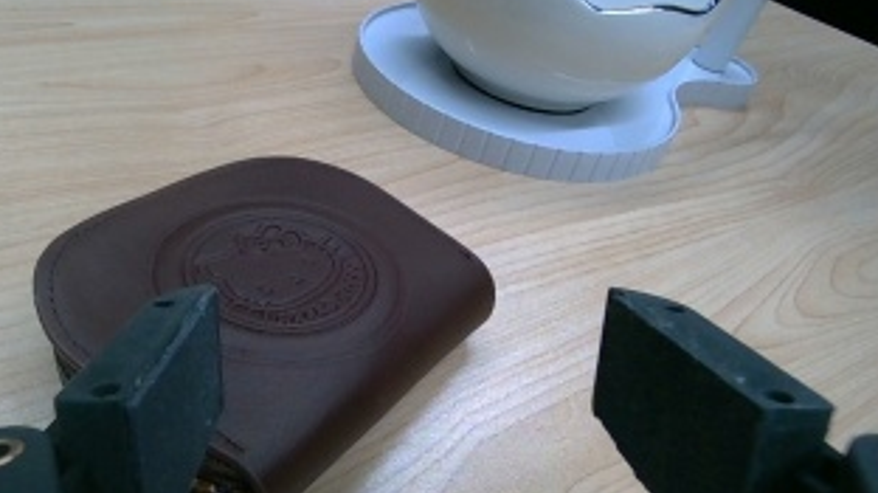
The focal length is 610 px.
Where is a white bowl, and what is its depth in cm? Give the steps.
Location: (561, 29)
Edges: (431, 33), (702, 33)
Span in pixels = 702 - 431 = 271 px
Actual span ≈ 11.1 cm
Depth = focal length * actual span / span in pixels = 610 * 11.1 / 271 = 25.0 cm
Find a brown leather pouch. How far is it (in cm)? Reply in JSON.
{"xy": [353, 291], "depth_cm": 15.4}
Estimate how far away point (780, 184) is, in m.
0.30
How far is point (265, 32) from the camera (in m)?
0.33
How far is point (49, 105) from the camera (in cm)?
24.3
